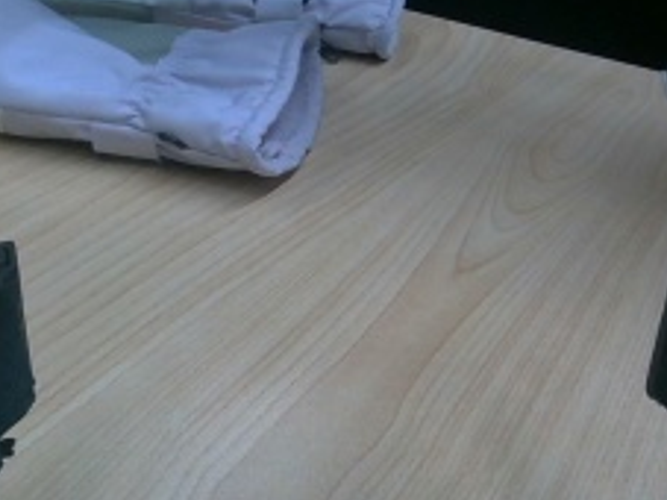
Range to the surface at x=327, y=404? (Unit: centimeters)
about 16.5 cm

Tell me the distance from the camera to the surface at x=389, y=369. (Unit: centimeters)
about 17.6 cm

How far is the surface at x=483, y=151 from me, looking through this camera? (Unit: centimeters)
about 28.6 cm

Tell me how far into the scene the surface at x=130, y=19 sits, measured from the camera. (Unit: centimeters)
about 34.9 cm

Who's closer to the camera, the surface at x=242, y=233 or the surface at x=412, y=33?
the surface at x=242, y=233

